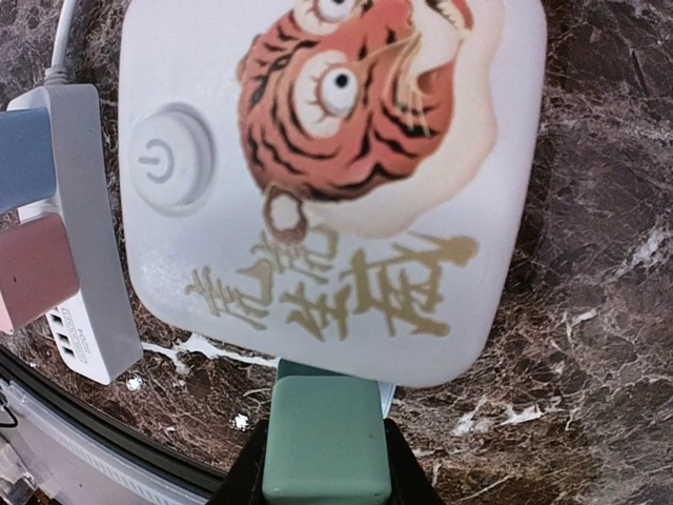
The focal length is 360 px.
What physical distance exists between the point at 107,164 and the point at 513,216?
0.584 feet

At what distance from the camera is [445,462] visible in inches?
6.20

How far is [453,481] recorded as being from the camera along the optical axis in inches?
6.36

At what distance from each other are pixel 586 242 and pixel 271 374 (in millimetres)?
147

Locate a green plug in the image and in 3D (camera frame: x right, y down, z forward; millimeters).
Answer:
[321,437], at (-1, 38, 69)

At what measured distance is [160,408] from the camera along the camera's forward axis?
0.207 metres

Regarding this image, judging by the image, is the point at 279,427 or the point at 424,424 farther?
the point at 424,424

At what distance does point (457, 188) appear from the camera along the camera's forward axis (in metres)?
0.035

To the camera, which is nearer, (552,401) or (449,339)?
(449,339)

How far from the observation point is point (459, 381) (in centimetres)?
14.0

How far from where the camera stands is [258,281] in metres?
0.045

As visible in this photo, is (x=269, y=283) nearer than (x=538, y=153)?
Yes

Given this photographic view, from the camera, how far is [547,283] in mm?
116

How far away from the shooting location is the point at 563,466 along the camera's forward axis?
14.1cm

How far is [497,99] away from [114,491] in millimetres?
486

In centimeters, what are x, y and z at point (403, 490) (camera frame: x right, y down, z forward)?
(1.6, 4.8, 6.1)

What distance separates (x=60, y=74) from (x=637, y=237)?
0.265 meters

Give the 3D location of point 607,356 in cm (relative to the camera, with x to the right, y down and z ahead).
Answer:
(12.0, 4.4, 11.7)
